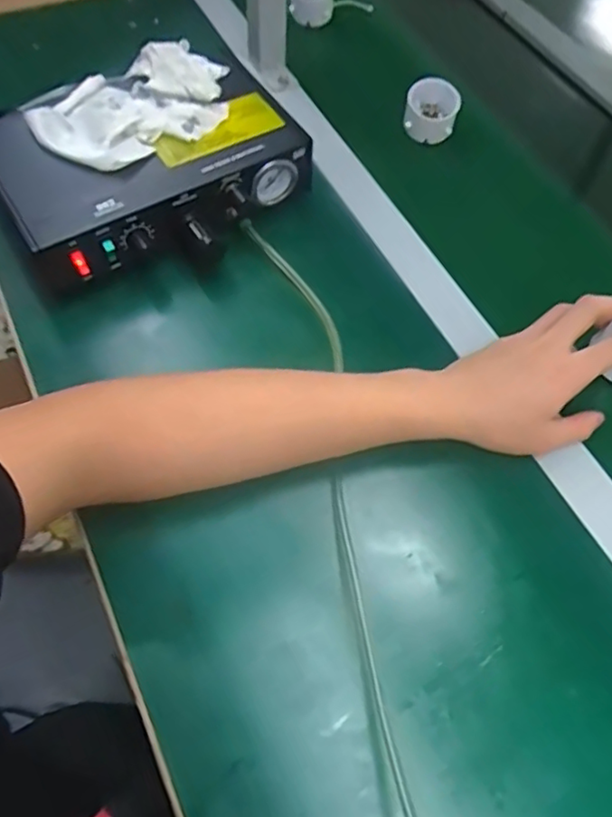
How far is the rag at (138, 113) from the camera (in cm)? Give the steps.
Edges: (59, 156), (226, 66)
True span ≈ 16.2 cm
Apparent span = √((226 − 59)² + (156 − 66)²) = 190 px
Focal length ≈ 610 px
Depth = focal length × true span / apparent span = 610 × 16.2 / 190 = 52.0 cm
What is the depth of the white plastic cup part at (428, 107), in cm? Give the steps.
Edges: (432, 76), (432, 145)
True span ≈ 7.1 cm
Apparent span = 145 − 76 = 69 px
Depth = focal length × true span / apparent span = 610 × 7.1 / 69 = 62.8 cm
